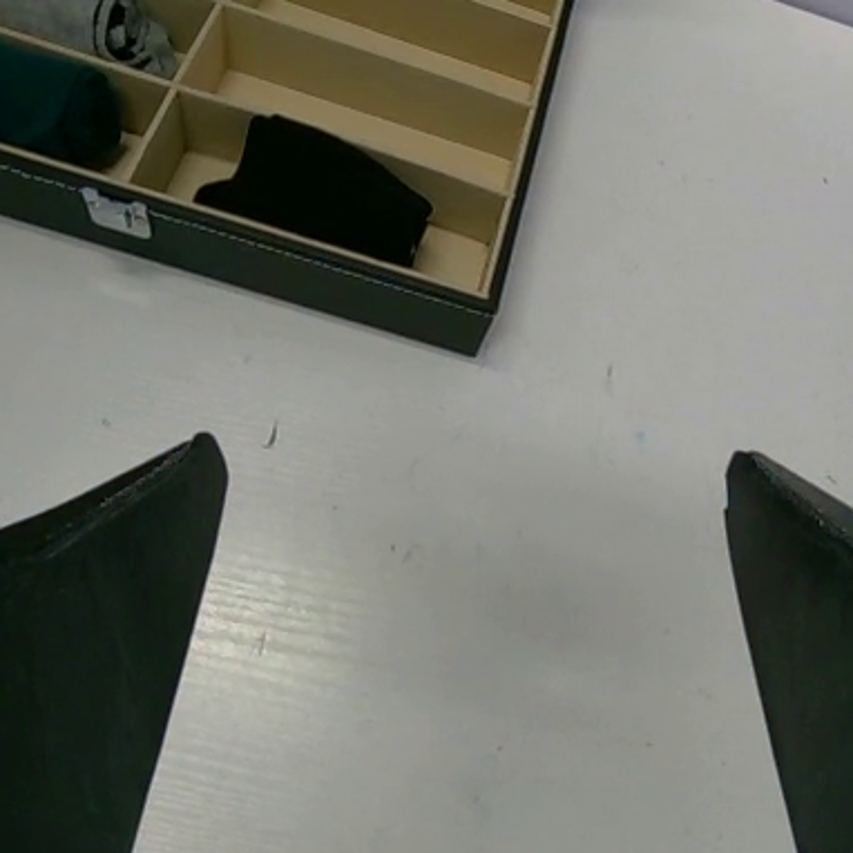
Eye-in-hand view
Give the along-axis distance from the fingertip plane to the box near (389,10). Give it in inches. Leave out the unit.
14.9

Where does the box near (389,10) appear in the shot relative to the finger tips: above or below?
above

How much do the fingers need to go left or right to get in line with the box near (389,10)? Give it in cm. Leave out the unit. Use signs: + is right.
-6.5

